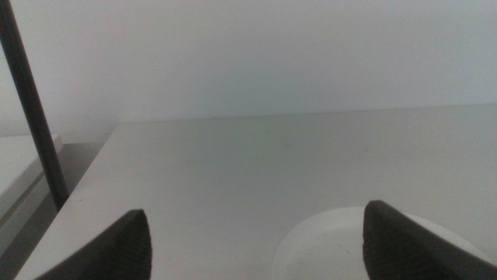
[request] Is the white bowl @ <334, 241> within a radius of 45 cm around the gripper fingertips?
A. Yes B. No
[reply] A
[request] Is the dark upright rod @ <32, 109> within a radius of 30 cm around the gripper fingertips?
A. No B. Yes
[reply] A
